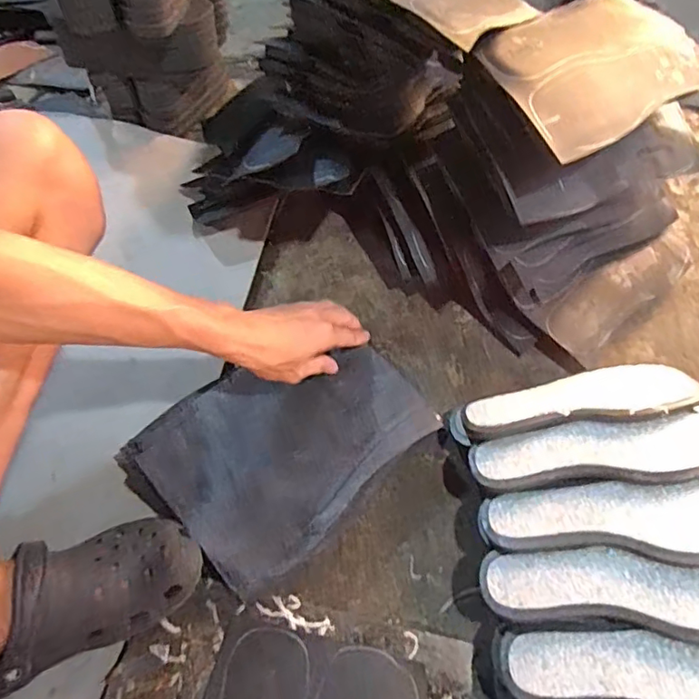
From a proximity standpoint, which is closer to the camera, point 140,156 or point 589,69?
point 589,69

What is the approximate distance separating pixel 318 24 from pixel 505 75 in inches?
8.21

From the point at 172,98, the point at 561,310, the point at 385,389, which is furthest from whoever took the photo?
the point at 172,98

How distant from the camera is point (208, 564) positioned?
20.93 inches

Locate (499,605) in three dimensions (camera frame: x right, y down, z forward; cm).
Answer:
(13.6, 23.0, 50.7)

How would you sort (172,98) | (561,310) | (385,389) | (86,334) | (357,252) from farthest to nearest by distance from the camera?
(172,98)
(357,252)
(561,310)
(385,389)
(86,334)

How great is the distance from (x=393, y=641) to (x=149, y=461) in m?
0.299

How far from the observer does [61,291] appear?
392 millimetres

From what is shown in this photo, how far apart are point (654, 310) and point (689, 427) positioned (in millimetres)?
240

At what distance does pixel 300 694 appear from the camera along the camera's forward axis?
0.480 meters

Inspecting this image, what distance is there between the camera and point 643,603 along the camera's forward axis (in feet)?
1.564

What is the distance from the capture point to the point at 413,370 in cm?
69.8

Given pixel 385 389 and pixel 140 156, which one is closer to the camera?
pixel 385 389

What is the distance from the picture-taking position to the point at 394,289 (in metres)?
0.771

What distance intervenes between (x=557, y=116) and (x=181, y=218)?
1.774 feet

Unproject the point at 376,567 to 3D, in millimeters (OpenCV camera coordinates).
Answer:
(28, 226, 579)

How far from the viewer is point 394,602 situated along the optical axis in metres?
0.559

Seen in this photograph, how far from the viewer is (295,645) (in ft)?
1.631

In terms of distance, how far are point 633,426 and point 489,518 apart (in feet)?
0.580

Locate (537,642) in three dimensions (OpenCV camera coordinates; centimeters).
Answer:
(16.4, 25.5, 49.4)

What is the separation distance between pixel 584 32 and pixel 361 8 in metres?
0.255

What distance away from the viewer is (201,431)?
59.2 cm

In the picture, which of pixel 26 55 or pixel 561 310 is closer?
pixel 561 310
